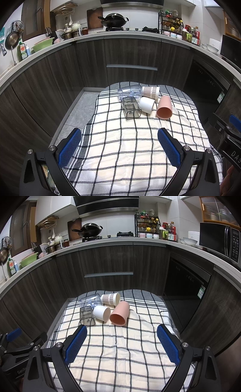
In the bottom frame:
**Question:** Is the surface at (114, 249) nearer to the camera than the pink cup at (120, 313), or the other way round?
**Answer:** The pink cup at (120, 313) is nearer.

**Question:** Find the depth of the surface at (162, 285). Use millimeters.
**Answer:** 1084 millimeters or so.

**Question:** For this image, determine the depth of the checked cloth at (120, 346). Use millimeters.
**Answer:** The depth is 323 millimeters.

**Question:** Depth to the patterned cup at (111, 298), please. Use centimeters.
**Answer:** That's 47.4 centimeters.

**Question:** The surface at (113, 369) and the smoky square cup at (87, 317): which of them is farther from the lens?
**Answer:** That's the smoky square cup at (87, 317).

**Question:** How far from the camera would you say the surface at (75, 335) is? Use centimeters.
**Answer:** 8.5 centimeters or so.

